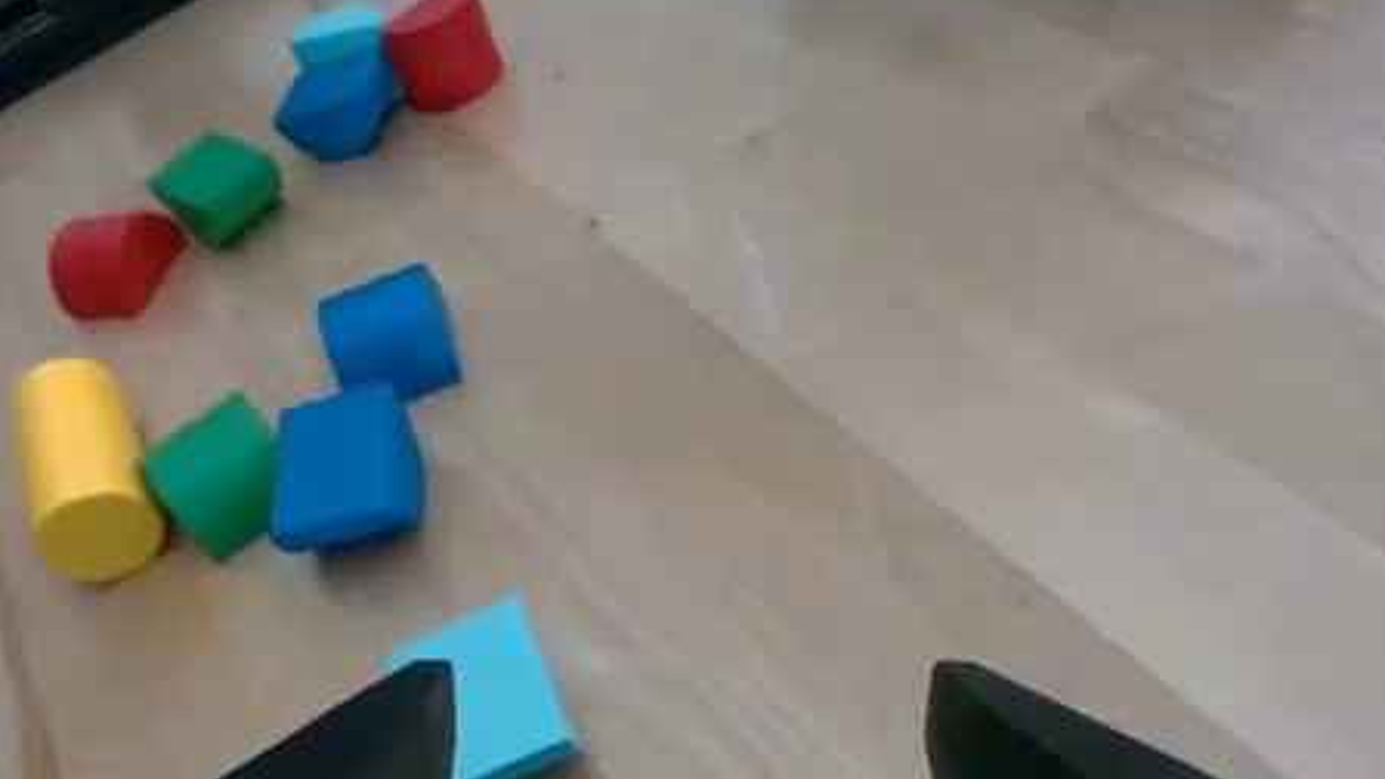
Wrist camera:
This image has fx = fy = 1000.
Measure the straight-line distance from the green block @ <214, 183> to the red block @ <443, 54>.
roughly 3.4 inches
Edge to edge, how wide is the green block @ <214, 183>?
roughly 1.3 inches
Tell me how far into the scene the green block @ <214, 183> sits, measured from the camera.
roughly 12.5 inches
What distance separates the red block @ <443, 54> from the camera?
roughly 13.0 inches
